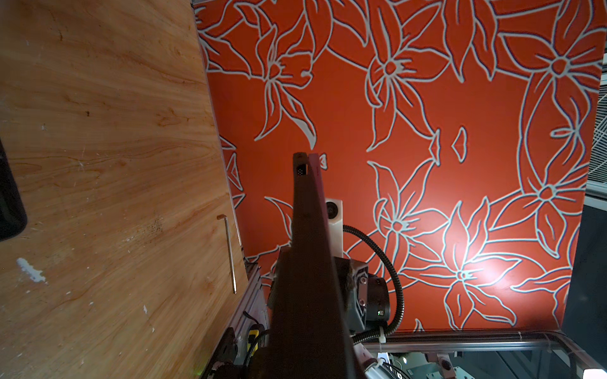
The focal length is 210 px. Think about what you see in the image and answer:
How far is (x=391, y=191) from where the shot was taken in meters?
0.608

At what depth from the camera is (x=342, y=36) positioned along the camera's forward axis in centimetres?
53.6

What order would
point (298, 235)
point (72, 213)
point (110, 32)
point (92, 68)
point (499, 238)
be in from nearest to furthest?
point (298, 235) < point (72, 213) < point (92, 68) < point (110, 32) < point (499, 238)

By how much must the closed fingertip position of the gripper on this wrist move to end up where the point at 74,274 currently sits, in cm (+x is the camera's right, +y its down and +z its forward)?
(-24.4, 3.9, 12.8)

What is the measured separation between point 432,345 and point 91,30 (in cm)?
102.6

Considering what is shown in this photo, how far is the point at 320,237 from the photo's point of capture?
0.079 metres

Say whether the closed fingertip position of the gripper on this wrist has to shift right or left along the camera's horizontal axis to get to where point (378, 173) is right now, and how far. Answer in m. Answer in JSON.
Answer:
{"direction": "right", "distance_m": 0.198}

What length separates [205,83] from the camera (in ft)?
1.653

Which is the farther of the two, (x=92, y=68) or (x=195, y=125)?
(x=195, y=125)

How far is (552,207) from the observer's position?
57.3 centimetres

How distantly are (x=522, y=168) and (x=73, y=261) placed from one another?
0.883 m

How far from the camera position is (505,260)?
0.621m

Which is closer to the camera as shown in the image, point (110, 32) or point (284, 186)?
point (110, 32)

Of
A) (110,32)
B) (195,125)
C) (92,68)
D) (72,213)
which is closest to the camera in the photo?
(72,213)

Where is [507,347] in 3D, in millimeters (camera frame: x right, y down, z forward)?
(615, 479, 656)

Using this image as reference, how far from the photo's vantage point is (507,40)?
0.503m

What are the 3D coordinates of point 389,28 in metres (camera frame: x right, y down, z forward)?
(0.197, -0.352, 0.522)

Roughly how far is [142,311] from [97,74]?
29.4cm

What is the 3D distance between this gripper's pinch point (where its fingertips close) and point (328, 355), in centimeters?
4.0

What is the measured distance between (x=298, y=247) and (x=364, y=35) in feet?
1.966

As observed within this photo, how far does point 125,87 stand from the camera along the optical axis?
0.300m

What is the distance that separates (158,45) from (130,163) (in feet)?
0.693

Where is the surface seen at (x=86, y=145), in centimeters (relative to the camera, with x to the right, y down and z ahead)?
(-25.7, -4.0, 24.5)

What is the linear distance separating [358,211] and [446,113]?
1.084 feet

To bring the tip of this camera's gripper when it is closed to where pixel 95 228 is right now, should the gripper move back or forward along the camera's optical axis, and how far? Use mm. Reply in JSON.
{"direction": "forward", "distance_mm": 152}

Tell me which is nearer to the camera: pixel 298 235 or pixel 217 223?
pixel 298 235

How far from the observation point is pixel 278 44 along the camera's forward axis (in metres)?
0.554
